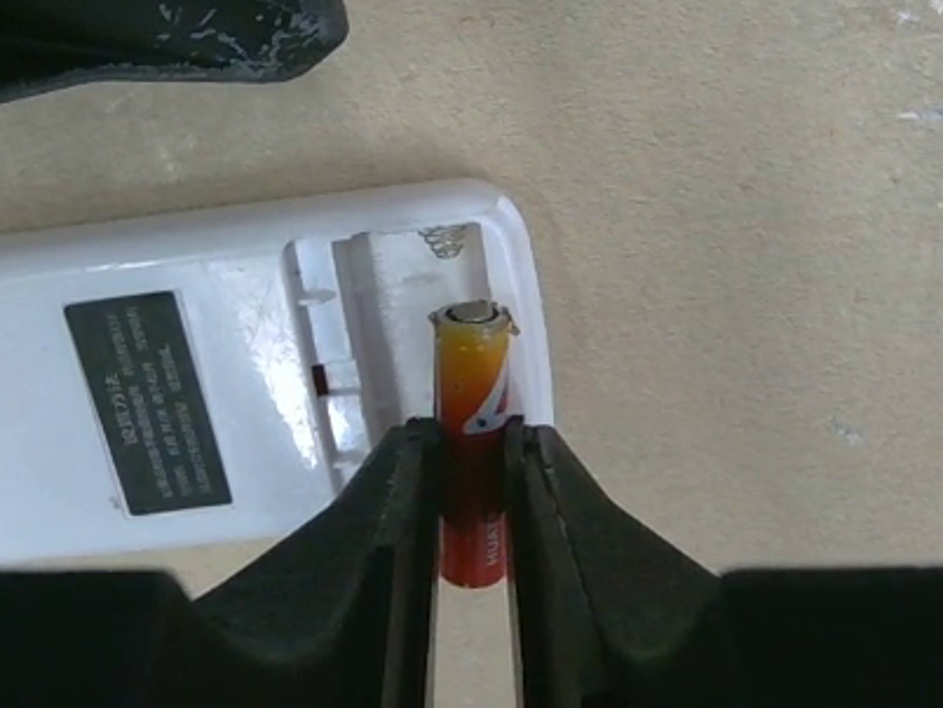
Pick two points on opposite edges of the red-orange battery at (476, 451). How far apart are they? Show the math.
True span: about 4.2 cm
Edge pixels: (473, 301), (480, 587)
Span in pixels = sqrt((480 - 473)^2 + (587 - 301)^2) = 286 px
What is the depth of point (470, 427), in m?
0.140
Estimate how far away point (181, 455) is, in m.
0.157
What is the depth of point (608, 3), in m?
0.152
